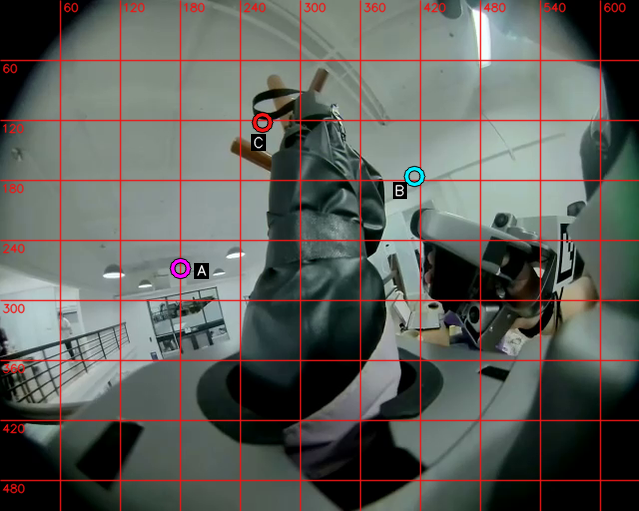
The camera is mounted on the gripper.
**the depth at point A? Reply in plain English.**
The depth is 4.54 metres.

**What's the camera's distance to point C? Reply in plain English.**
It's 1.71 metres away.

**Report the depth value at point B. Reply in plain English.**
It's about 1.93 metres away.

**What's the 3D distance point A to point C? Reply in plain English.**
5.85 metres or so.

